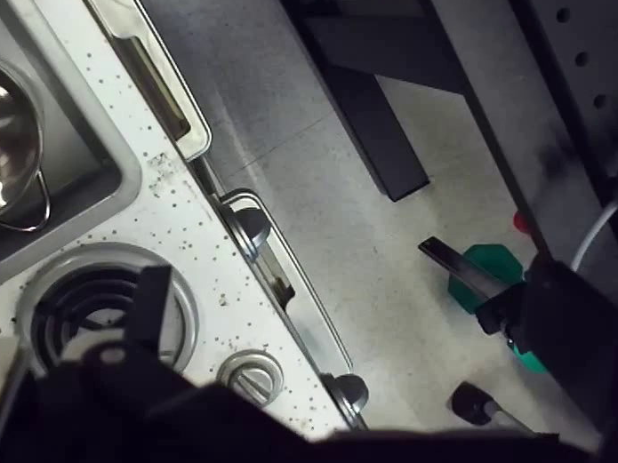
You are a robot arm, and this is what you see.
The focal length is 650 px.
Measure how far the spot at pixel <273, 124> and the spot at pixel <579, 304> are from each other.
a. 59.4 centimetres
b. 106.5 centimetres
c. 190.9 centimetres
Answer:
b.
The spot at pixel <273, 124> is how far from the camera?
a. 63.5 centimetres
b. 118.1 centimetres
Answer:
b.
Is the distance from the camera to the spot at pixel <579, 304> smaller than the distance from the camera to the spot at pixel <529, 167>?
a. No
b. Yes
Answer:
b.
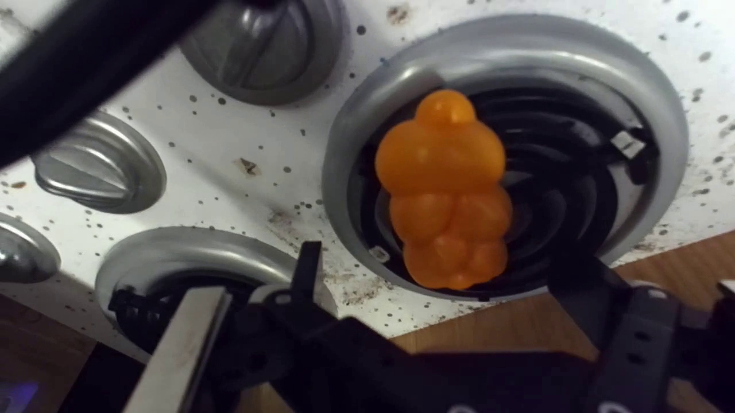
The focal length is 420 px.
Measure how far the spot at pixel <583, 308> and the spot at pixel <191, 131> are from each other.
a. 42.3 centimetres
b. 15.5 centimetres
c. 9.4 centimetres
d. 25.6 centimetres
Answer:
b.
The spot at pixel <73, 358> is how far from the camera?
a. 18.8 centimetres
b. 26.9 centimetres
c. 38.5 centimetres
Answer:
b.
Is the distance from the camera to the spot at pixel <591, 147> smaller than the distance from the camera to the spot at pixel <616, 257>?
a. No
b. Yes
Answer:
b.
